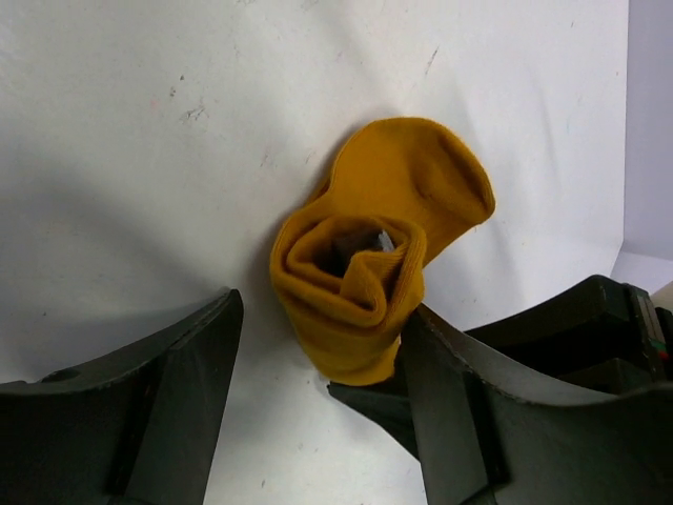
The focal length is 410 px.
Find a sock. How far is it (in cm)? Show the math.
Position in the image: (403, 178)
Edge pixels: (305, 351), (444, 128)
Size in pixels = √((444 - 305)² + (351 - 128)²) = 263 px
Actual size ≈ 11.3 cm
Depth = focal length × actual size / size in pixels = 410 × 11.3 / 263 = 17.6 cm
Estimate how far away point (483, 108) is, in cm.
25.4
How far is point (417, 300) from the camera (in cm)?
14.1
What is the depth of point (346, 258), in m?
0.154
